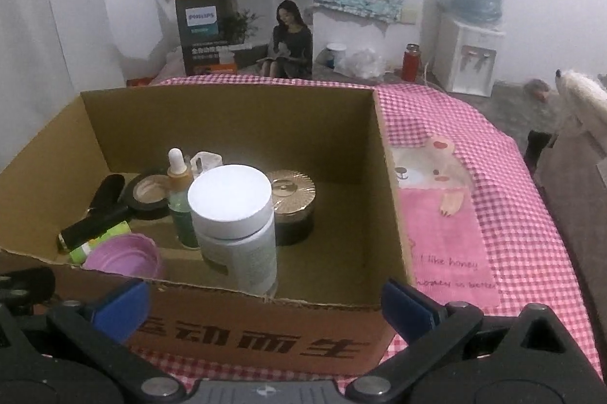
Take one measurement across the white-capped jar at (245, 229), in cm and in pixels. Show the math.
True size: about 4.9 cm
Edges: (196, 235), (274, 227)
Size in pixels = sqrt((274 - 196)^2 + (235 - 227)^2) = 78 px
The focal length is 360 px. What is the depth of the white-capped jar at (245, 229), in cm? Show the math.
Depth = focal length * true size / size in pixels = 360 * 4.9 / 78 = 22.6 cm
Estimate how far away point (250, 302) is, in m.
0.169
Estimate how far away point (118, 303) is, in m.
0.096
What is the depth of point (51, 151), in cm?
31.3
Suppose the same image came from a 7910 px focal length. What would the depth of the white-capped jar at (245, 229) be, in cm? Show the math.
Depth = focal length * true size / size in pixels = 7910 * 4.9 / 78 = 496.9 cm
